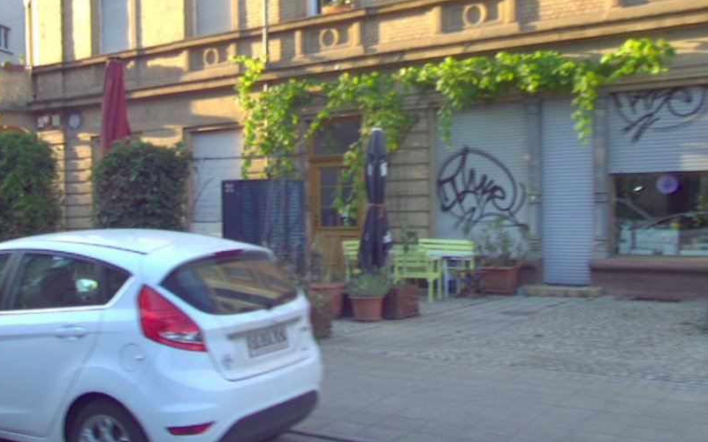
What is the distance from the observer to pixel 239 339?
4.83 meters

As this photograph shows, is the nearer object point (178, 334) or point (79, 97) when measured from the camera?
point (178, 334)

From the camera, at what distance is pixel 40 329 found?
4.90 meters

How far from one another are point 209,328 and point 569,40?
11682mm

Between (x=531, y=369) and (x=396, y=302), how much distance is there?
11.5ft

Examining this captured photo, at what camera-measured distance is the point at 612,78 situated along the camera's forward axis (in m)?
14.6

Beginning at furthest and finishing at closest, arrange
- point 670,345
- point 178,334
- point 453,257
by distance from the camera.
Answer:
point 453,257, point 670,345, point 178,334

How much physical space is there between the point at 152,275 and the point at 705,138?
11.6 m

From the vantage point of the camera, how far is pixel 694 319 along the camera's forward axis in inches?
464

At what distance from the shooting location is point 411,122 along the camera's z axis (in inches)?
644

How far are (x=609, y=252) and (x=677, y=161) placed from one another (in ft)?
5.41

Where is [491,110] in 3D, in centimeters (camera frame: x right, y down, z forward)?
(229, -186, 1599)

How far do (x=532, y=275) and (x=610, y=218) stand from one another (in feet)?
4.80

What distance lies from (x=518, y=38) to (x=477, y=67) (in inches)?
31.5

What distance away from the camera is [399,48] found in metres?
16.5

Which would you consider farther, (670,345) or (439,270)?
(439,270)

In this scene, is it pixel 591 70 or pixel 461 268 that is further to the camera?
pixel 461 268

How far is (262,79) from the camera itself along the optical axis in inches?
698

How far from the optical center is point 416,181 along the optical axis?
16.4 metres

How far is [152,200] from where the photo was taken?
10.4 m

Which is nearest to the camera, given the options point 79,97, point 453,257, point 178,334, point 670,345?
point 178,334

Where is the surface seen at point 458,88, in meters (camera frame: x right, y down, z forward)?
(1.69, -2.16, 15.46)

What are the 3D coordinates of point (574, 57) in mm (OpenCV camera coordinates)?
(3434, -2540, 15034)
